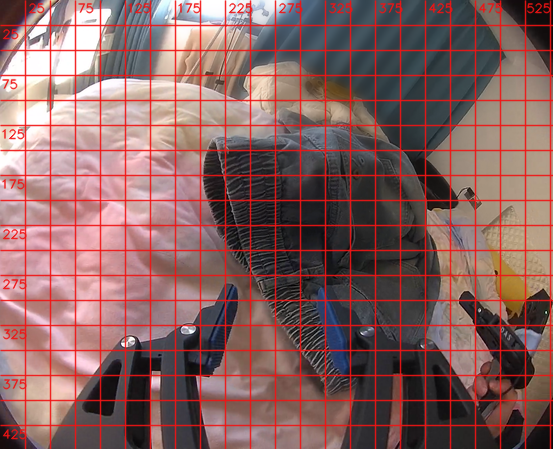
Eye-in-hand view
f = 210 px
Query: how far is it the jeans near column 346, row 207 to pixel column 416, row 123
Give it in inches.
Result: 70.8 inches
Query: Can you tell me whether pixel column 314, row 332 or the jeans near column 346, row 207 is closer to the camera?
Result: pixel column 314, row 332
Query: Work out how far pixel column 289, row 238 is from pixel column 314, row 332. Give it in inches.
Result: 3.5 inches
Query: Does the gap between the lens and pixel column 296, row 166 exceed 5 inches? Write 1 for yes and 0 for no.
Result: 1
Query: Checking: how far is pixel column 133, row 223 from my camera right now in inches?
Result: 6.7 inches
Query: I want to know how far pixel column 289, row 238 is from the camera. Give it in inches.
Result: 7.9 inches
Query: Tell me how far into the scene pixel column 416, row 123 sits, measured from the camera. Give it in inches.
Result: 51.2 inches
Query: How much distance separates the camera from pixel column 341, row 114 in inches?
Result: 33.9 inches
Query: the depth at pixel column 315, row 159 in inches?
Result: 7.2 inches
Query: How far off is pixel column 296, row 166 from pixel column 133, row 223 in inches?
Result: 6.4 inches
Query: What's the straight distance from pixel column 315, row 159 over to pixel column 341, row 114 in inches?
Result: 35.2 inches
